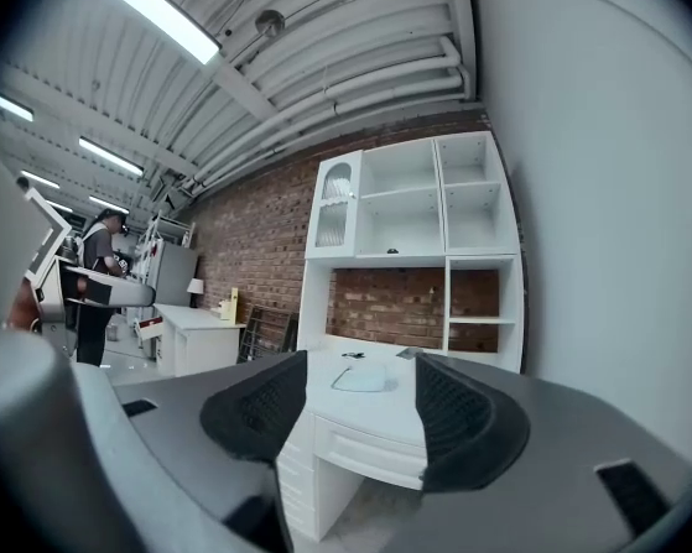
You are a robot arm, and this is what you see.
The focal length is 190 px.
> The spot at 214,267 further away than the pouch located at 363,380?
Yes.
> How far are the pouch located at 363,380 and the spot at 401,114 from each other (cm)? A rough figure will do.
192 centimetres.
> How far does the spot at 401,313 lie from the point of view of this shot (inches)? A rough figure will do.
41 inches.
